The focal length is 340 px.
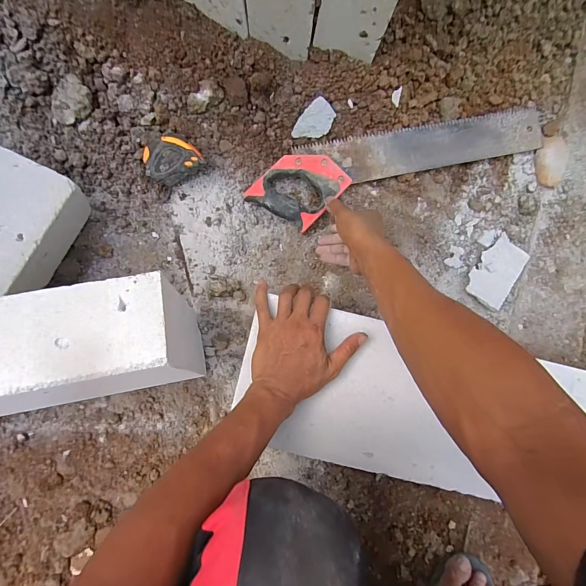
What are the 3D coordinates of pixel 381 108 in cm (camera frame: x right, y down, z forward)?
(14.2, -29.6, 54.3)

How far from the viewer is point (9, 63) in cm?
53.3

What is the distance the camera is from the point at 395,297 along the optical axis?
1.167 feet

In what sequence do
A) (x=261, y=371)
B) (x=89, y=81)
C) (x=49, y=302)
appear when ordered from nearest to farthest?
(x=49, y=302) → (x=261, y=371) → (x=89, y=81)

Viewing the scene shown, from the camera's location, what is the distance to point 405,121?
557 mm

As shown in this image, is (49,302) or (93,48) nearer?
(49,302)

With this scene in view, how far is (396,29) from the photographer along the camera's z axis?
0.564 m

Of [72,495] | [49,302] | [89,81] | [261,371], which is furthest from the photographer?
[89,81]

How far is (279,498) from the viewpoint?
0.818 ft

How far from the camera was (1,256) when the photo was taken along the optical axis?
0.416m

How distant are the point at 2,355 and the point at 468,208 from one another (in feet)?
2.167

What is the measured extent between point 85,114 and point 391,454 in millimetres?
674

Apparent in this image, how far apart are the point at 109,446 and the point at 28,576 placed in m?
0.204

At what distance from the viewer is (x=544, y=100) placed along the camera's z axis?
1.905 ft

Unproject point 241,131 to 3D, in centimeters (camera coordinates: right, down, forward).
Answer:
(-8.6, -26.8, 56.4)

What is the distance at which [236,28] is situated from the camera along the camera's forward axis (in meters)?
0.522

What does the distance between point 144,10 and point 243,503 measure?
0.652 meters

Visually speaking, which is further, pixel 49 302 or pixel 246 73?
pixel 246 73

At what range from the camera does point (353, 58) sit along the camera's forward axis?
524mm

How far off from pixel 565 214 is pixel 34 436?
0.916 meters

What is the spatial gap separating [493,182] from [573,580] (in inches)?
22.11

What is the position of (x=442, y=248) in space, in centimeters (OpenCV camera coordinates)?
(25.3, -7.6, 57.5)

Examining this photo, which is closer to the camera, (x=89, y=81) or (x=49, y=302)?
(x=49, y=302)
